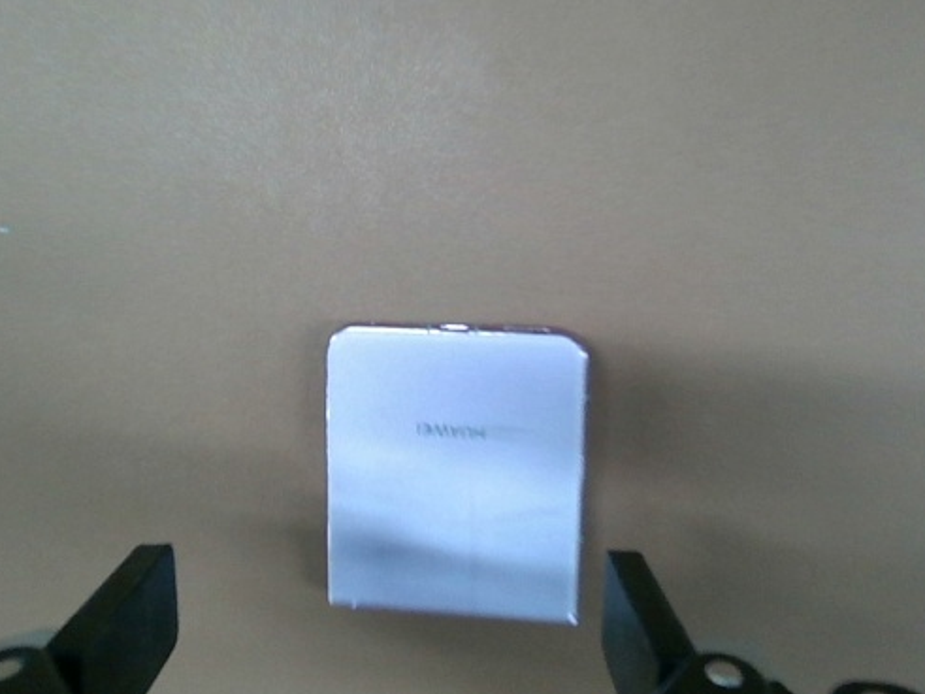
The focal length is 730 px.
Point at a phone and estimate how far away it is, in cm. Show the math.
Pixel: (454, 421)
Edge pixels: (447, 612), (459, 325)
Size in the image = sqrt((459 - 447)^2 + (612 - 325)^2) = 287 px
Physical size ≈ 8.3 cm
Depth = focal length * physical size / size in the image = 730 * 8.3 / 287 = 21.1 cm
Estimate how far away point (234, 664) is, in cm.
23.4
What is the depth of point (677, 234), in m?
0.211
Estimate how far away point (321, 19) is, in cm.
21.4
